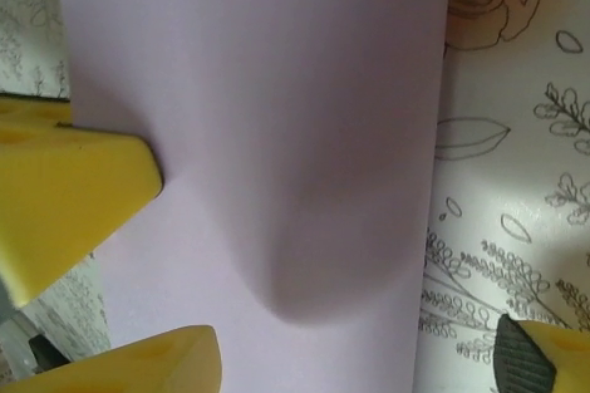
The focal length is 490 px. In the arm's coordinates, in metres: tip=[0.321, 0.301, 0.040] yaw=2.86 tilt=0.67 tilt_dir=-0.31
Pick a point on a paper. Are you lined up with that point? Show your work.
Paper: at (252, 1)
Going straight down, the gripper lands at: (423, 283)
Error right in the image ≈ -0.030 m
Error up in the image ≈ 0.060 m
Image right, in the arm's axes = (cos(yaw), sin(yaw)) = (cos(2.86), sin(2.86)) = (-0.961, 0.278)
Image up, in the arm's axes = (-sin(yaw), cos(yaw)) = (-0.278, -0.961)
Move = error right · image right + error up · image up = -0.030 · (-0.961, 0.278) + 0.060 · (-0.278, -0.961) = (0.012, -0.066) m
New position = tip + move = (0.321, 0.301) + (0.012, -0.066) = (0.333, 0.235) m
Length of the move = √(0.012² + (-0.066)²) = 0.067 m
Lined up (within 0.02 m)? 0.067 ≥ 0.02, so no
